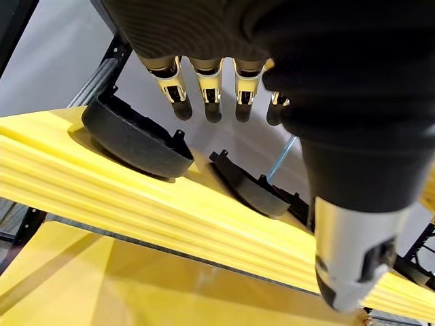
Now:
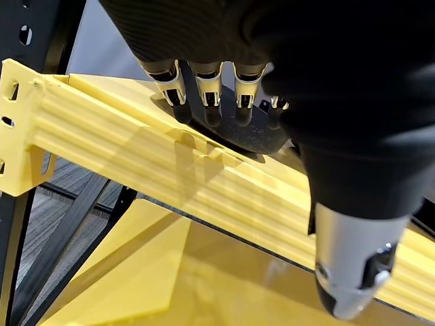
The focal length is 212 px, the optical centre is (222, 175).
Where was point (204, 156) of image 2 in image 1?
[118, 180]
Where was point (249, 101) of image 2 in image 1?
on the gripper
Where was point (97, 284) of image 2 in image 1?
[6, 315]
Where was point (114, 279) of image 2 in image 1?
[25, 308]
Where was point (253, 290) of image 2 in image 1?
[180, 297]
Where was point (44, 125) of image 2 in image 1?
out of view
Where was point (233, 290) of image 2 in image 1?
[160, 300]
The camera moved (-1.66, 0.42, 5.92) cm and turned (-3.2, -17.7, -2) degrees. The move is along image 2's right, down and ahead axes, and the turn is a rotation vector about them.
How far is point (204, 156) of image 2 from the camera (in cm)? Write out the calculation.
In image 1: (118, 180)
Lens distortion: small
Without the rotation = (118, 180) rotated by (3.2, 17.7, 2) degrees = (191, 166)
Shift in x = 191 - 204 = -13 px
Pixels from centre = 191 - 222 = -31 px
Depth = (focal length * move right - pixels from centre * move ahead) / shift = (212 * (-1.66) - (-31) * 5.92) / (-13) = (-351.92 - (-183.52)) / (-13) = -168.4 / (-13) = 13.0 cm
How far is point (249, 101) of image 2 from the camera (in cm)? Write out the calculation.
In image 1: it moves with the camera, so can't triangulate
Estimated depth: about 15.8 cm
